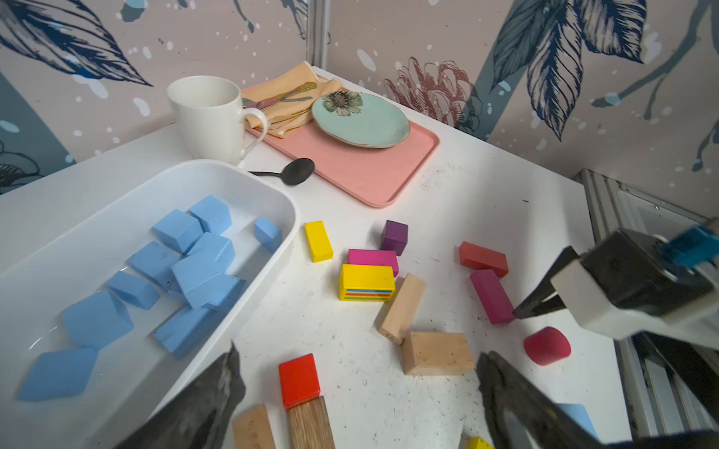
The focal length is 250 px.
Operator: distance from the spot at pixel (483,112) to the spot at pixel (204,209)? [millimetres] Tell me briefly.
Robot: Somewhere around 628mm.
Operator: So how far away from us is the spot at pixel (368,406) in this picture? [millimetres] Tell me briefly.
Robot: It's about 226mm away.
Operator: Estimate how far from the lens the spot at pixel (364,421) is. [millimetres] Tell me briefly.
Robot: 218mm, roughly.
